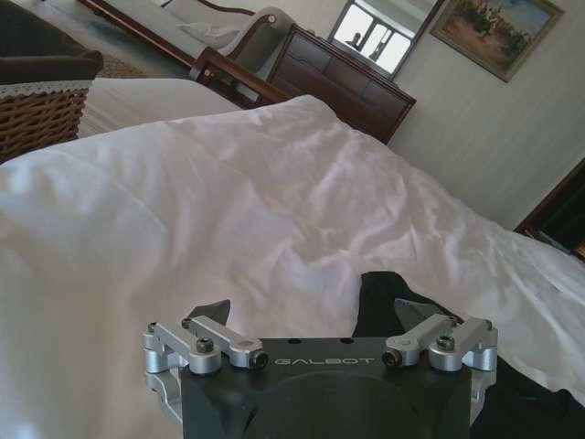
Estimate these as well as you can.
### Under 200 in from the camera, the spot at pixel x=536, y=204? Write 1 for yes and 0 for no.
1

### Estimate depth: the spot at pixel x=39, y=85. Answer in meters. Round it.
0.42 m

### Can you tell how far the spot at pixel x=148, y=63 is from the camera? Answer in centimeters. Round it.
290 cm

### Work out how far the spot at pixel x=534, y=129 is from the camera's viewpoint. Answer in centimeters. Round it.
316 cm

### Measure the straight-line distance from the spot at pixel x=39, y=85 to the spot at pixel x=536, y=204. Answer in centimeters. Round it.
392 cm

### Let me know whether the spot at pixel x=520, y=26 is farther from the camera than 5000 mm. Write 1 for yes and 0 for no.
0

